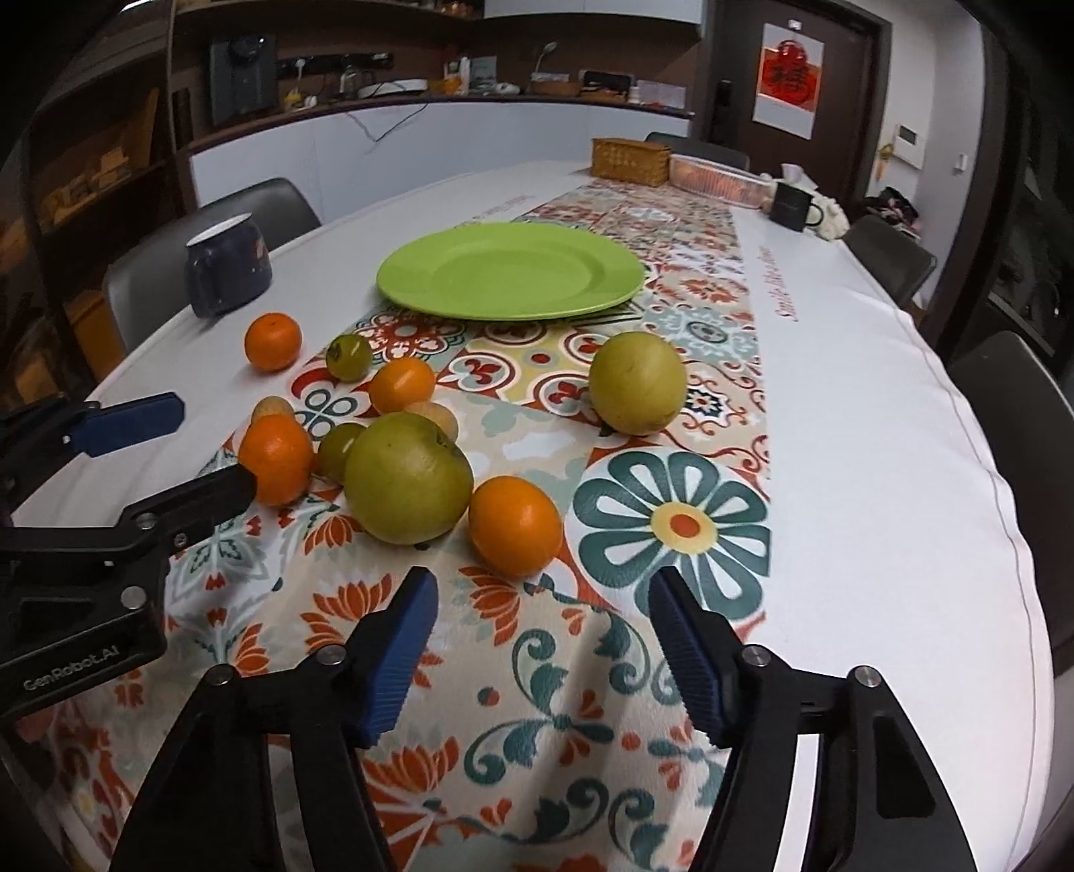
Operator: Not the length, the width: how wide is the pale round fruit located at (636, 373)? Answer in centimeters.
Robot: roughly 4.4 centimeters
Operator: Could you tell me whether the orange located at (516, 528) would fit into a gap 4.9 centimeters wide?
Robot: yes
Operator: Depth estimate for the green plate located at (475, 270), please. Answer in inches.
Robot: roughly 12.8 inches
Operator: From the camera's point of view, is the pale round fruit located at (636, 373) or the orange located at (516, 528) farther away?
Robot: the pale round fruit
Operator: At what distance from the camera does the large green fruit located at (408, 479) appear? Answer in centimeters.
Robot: roughly 13.1 centimeters
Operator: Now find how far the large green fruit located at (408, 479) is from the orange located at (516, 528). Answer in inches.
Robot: roughly 1.5 inches
